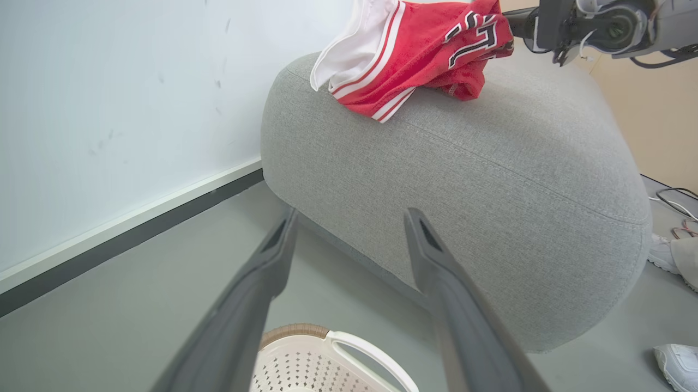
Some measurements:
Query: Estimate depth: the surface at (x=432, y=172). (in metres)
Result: 0.306 m, roughly.
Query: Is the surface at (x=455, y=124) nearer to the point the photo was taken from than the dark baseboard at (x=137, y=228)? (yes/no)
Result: Yes
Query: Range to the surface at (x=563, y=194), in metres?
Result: The surface at (x=563, y=194) sits about 0.265 m away.
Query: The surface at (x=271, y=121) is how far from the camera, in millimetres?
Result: Roughly 408 mm.
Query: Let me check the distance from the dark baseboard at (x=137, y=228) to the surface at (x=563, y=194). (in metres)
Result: I get 0.630 m.
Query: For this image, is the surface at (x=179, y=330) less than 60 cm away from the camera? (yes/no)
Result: Yes
